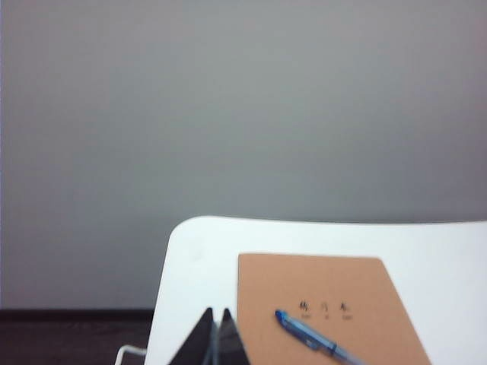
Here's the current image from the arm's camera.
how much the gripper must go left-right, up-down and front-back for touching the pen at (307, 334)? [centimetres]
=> right by 6.2, then down by 20.8, then forward by 15.6
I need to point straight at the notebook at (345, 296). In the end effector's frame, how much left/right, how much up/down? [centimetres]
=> right by 11.3, then down by 21.6
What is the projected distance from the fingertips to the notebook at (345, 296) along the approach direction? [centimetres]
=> 21.1
